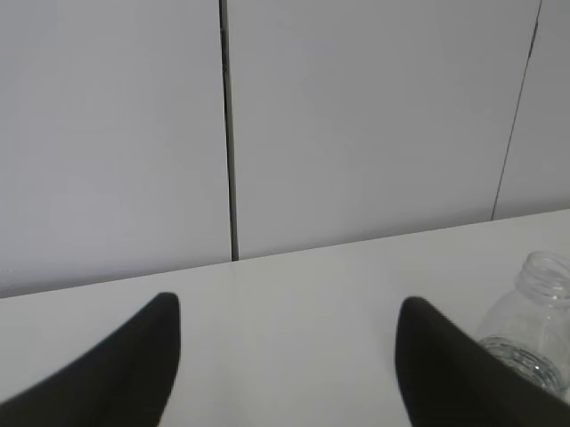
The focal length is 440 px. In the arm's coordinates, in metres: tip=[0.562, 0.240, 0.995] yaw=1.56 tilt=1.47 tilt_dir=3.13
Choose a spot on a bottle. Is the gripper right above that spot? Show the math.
Bottle: at (525, 329)
Spot straight below the gripper: below the picture
Offset right in the picture ~ 0.140 m
Offset up in the picture ~ 0.112 m
Picture right, in the arm's axes = (cos(yaw), sin(yaw)) = (cos(1.56), sin(1.56)) = (0.011, 1.000)
Picture up, in the arm's axes = (-sin(yaw), cos(yaw)) = (-1.000, 0.011)
Move = offset right * picture right + offset up * picture up = 0.140 * (0.011, 1.000) + 0.112 * (-1.000, 0.011) = (-0.110, 0.141) m
Target = tip + move = (0.562, 0.240) + (-0.110, 0.141) = (0.452, 0.381) m
Distance to move = sqrt((-0.110)**2 + 0.141**2) = 0.179 m
Lined up (within 0.02 m)? 0.179 >= 0.02, so no
